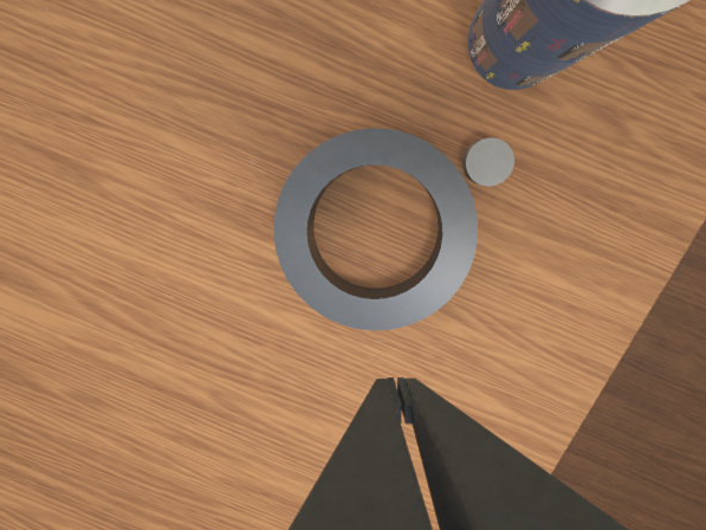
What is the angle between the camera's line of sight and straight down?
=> 13°.
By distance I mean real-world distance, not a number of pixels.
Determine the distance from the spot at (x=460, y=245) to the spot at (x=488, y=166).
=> 4.7 centimetres.
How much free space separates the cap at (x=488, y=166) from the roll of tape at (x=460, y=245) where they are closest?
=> 0.5 centimetres.
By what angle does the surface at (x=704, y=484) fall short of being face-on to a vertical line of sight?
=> 0°.
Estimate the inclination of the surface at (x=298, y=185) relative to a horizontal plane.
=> 0°.
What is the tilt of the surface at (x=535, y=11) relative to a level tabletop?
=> 90°.
